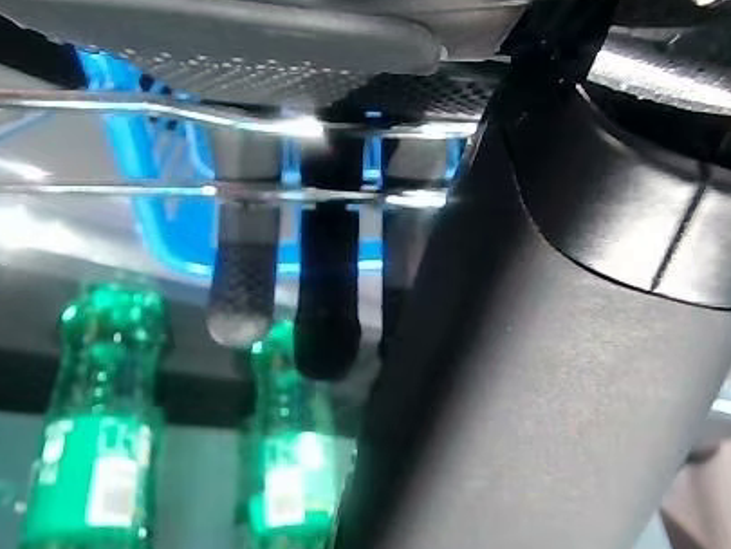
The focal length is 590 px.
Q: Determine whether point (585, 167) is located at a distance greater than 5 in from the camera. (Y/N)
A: N
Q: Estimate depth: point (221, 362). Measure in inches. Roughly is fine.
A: About 19 in
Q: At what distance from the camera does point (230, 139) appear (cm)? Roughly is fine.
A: About 18 cm
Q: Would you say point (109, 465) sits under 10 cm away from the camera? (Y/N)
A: N
